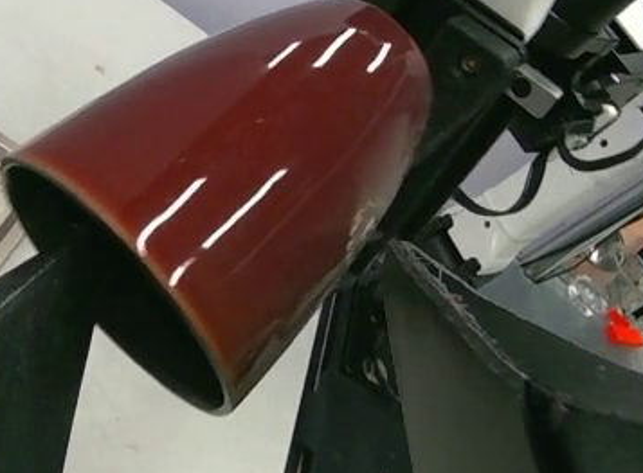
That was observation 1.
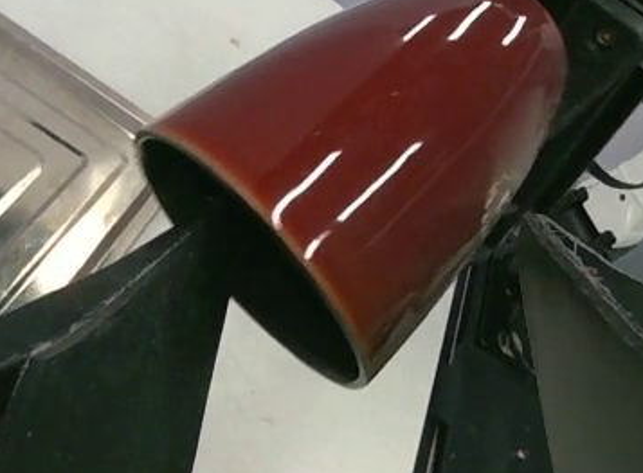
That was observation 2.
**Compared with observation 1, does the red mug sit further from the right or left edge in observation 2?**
Left

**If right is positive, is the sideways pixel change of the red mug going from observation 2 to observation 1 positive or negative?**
Negative

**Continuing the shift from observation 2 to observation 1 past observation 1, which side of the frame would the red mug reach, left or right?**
Left

